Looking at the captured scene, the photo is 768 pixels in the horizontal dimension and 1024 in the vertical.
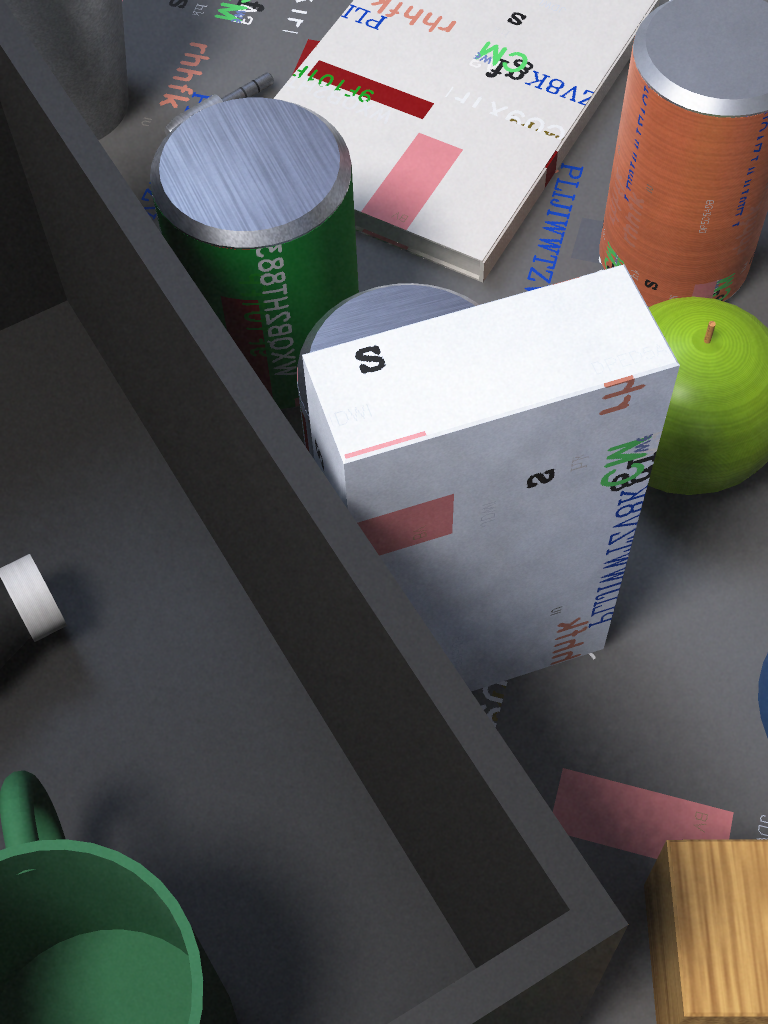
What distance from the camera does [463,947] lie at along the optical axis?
0.477 meters

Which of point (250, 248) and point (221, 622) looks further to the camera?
point (221, 622)

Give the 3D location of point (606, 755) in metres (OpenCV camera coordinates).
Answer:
(0.081, 0.088, 0.514)

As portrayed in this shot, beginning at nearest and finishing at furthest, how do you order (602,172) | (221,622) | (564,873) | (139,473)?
(564,873) < (221,622) < (139,473) < (602,172)

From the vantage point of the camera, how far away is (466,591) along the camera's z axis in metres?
0.454

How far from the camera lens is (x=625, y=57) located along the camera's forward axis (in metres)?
0.687

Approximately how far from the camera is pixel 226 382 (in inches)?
15.47

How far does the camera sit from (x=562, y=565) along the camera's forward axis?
46.1 centimetres

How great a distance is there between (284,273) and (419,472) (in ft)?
0.529

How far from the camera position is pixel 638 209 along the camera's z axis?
57.1cm

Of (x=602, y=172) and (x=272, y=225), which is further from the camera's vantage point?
(x=602, y=172)

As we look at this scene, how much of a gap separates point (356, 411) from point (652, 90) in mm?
223

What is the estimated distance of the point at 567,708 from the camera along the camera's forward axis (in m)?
0.524

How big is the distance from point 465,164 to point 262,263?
0.560ft

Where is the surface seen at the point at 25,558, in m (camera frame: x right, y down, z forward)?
(-0.131, 0.017, 0.518)

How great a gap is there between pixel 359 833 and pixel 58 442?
20.8 cm

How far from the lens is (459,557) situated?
1.417ft
